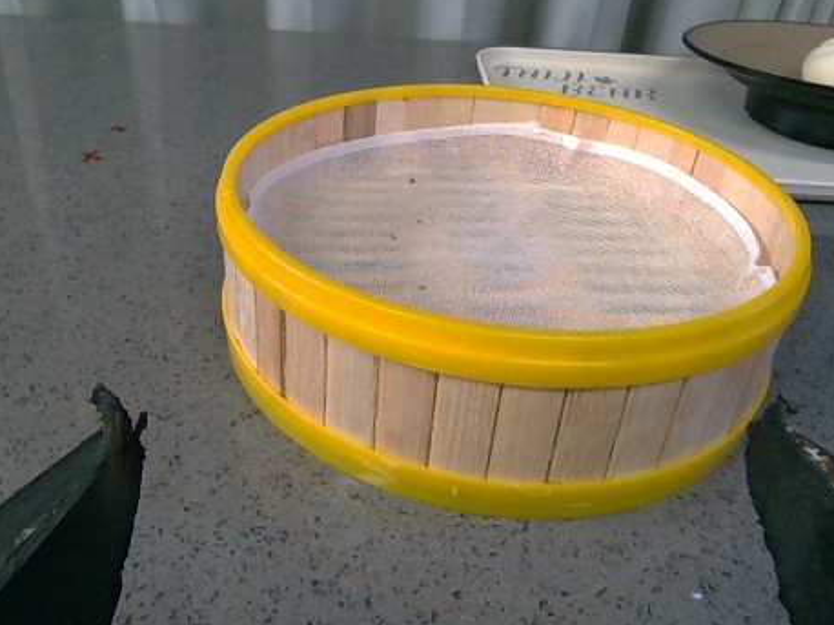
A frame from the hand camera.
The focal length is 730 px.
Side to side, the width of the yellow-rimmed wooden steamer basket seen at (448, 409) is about 18 centimeters.
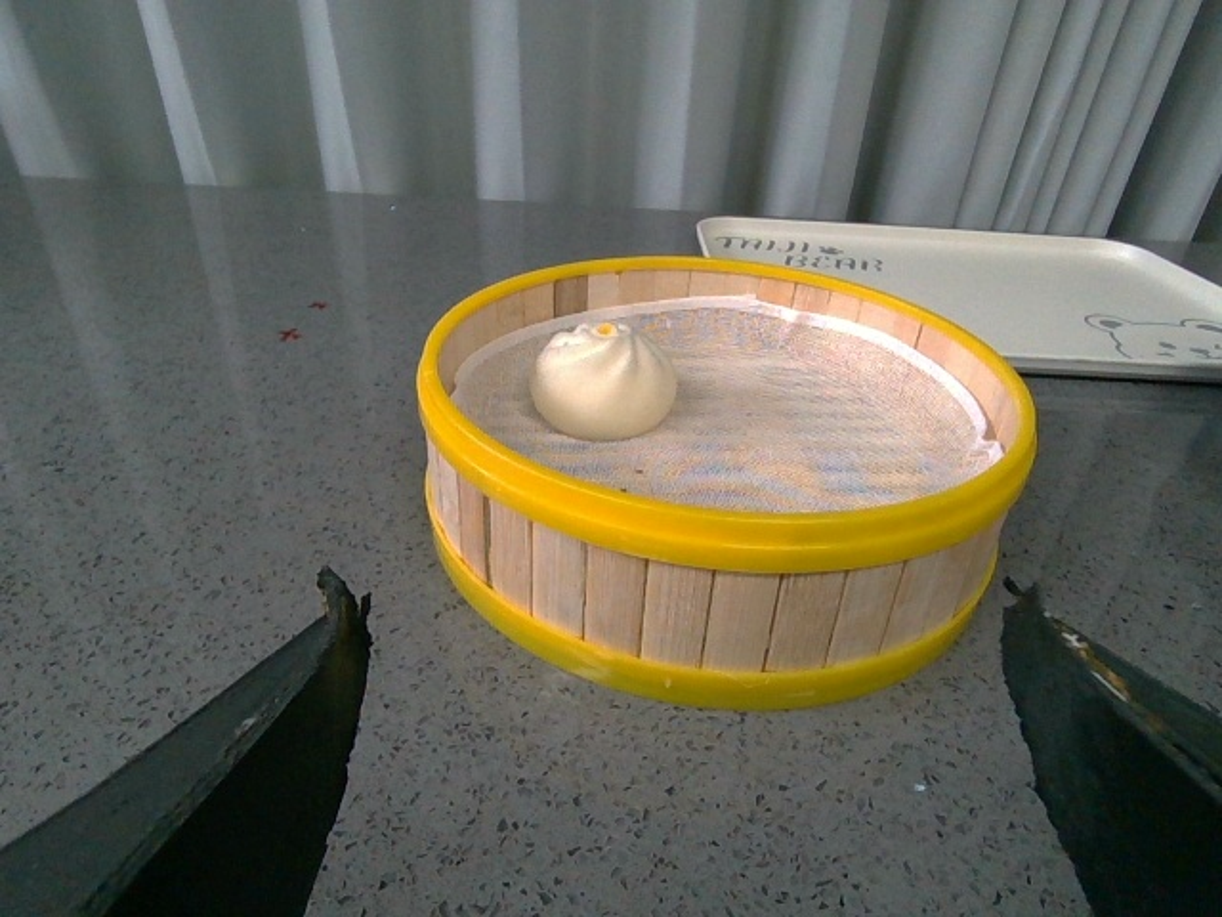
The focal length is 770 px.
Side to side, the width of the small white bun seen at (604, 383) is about 6 centimeters.
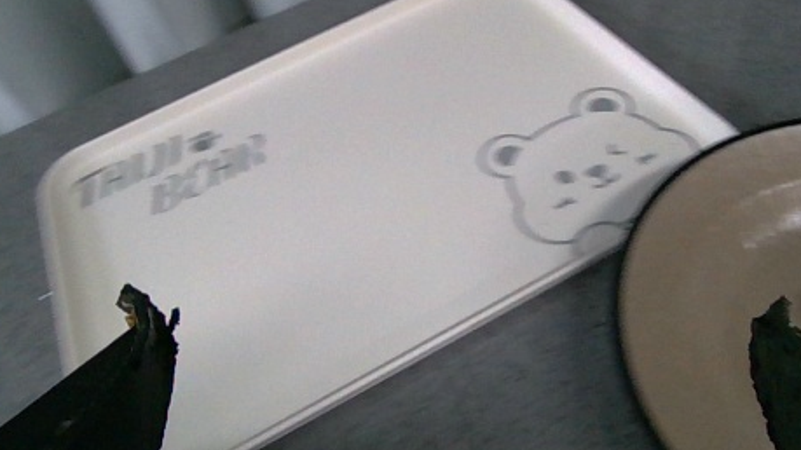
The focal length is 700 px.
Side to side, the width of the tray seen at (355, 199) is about 39 centimeters.
